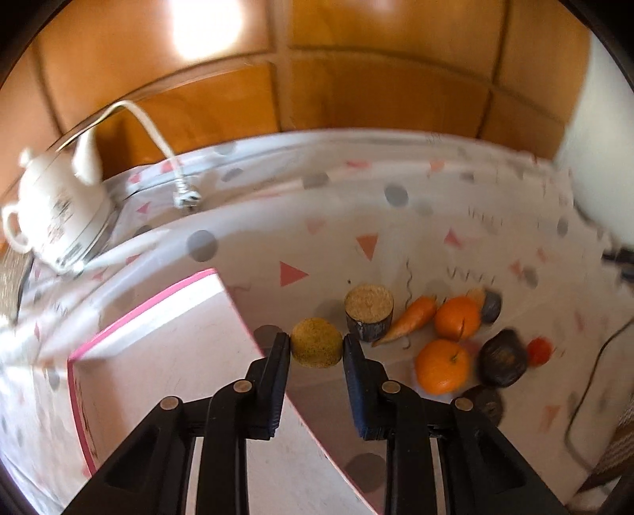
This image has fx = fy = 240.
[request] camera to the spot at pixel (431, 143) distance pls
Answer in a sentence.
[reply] The estimated depth of the spot at pixel (431, 143) from the camera is 34.5 cm.
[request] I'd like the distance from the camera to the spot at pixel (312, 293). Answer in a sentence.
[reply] From the lens, the spot at pixel (312, 293) is about 20.4 cm away.
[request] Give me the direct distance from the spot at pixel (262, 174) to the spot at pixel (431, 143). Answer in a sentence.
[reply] The distance separating the spot at pixel (262, 174) and the spot at pixel (431, 143) is roughly 29.5 cm.
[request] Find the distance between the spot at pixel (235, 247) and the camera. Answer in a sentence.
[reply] The distance between the camera and the spot at pixel (235, 247) comes out to 22.8 cm.
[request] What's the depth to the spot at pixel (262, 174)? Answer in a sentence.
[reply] The image puts the spot at pixel (262, 174) at a depth of 29.5 cm.
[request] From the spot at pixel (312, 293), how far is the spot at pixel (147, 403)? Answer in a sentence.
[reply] The straight-line distance between the spot at pixel (312, 293) and the spot at pixel (147, 403) is 17.1 cm.
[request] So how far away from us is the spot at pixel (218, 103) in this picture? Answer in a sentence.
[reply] The distance between the lens and the spot at pixel (218, 103) is 26.2 cm.
